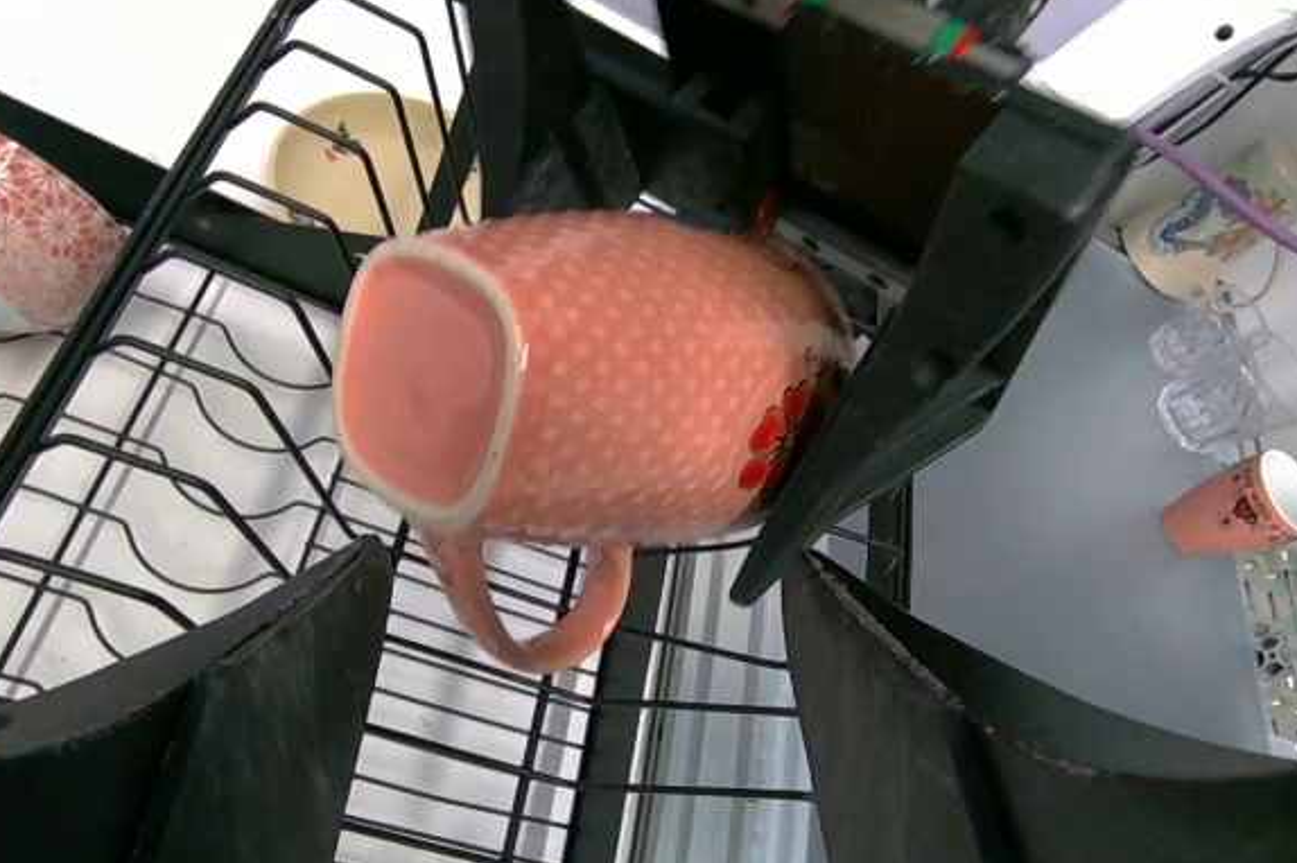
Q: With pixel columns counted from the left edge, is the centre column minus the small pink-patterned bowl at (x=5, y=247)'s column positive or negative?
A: Positive.
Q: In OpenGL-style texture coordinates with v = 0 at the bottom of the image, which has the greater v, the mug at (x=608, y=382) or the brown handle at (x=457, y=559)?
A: The mug.
